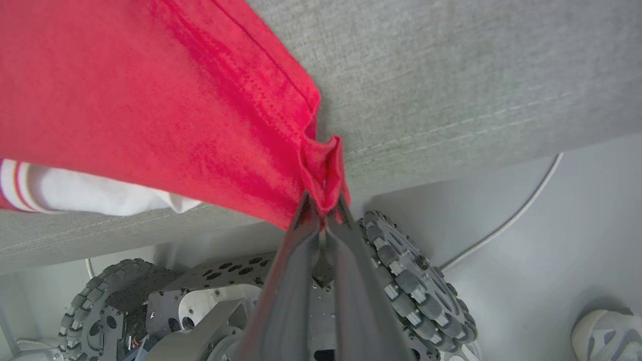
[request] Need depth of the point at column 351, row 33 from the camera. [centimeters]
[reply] 9.1 centimeters
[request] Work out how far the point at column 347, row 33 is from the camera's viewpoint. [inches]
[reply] 3.6 inches
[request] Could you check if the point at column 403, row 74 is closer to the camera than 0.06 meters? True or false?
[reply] false
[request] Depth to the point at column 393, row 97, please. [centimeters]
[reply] 9.8 centimeters
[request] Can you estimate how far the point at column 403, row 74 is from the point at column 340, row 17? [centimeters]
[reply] 3.2 centimeters
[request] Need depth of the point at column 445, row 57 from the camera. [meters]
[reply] 0.089 meters
